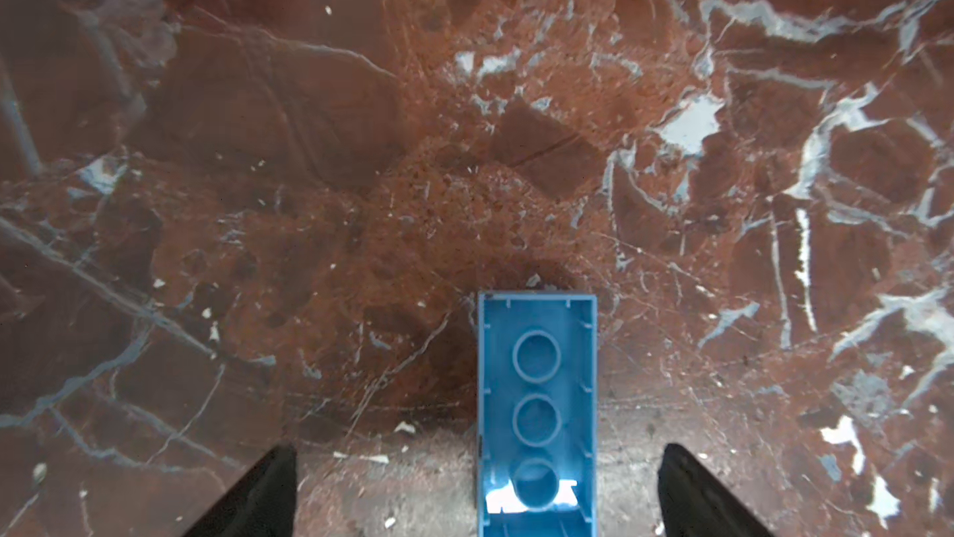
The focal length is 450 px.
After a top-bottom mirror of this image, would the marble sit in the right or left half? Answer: left
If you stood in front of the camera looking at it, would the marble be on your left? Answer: no
